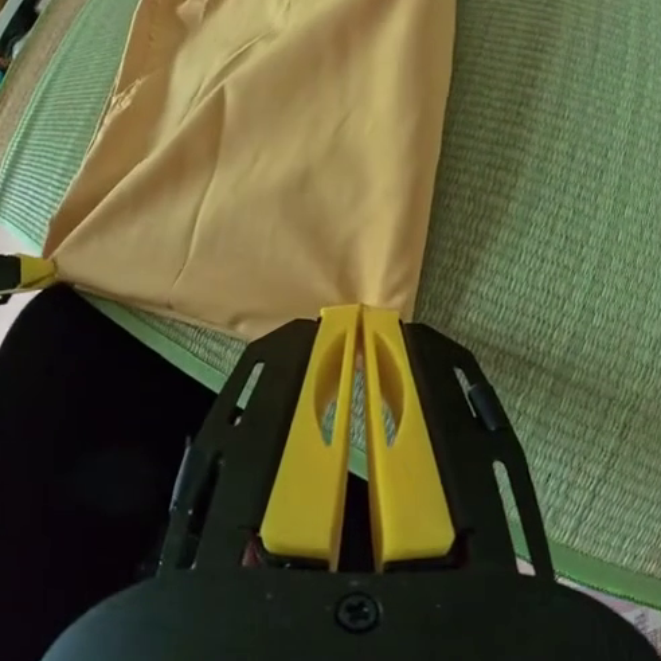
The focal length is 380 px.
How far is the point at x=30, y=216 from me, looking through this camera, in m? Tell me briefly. From the viewpoint of this photo, the point at x=30, y=216 is 0.458 m away.
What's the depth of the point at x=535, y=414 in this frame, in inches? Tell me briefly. The point at x=535, y=414 has a depth from the camera of 7.8 in.
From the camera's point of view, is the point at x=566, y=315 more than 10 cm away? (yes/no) Yes
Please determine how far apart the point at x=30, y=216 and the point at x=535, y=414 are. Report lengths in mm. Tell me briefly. Between the point at x=30, y=216 and the point at x=535, y=414, the distance is 677 mm.
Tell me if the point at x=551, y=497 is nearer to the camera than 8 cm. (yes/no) No
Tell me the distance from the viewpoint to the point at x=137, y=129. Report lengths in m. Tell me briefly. The depth of the point at x=137, y=129 is 0.348 m.
